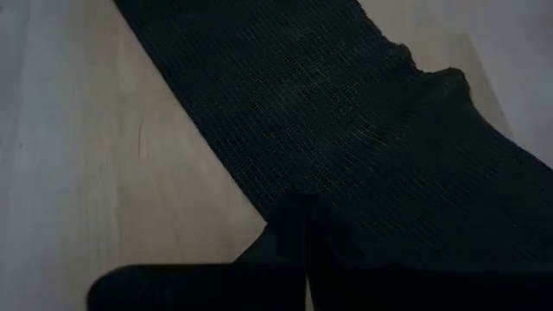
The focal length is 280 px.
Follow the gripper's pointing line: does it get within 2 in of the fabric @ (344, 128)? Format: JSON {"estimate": true}
